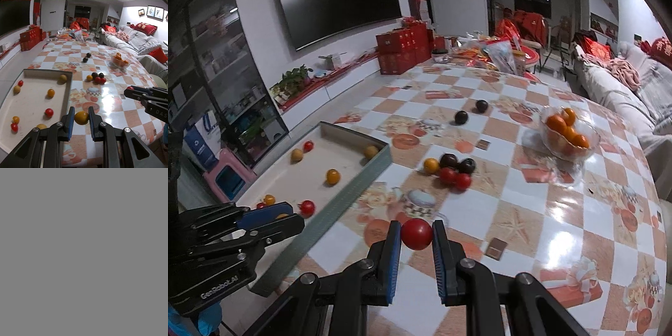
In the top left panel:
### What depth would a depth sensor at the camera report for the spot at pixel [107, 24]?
218 cm

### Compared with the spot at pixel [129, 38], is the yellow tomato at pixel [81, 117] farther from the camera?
no

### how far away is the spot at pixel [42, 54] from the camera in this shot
42 cm

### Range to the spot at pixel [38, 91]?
23 cm

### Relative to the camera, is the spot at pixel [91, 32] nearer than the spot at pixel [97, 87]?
no

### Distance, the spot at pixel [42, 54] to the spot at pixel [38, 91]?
30 cm

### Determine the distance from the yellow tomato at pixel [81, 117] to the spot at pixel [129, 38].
235 cm

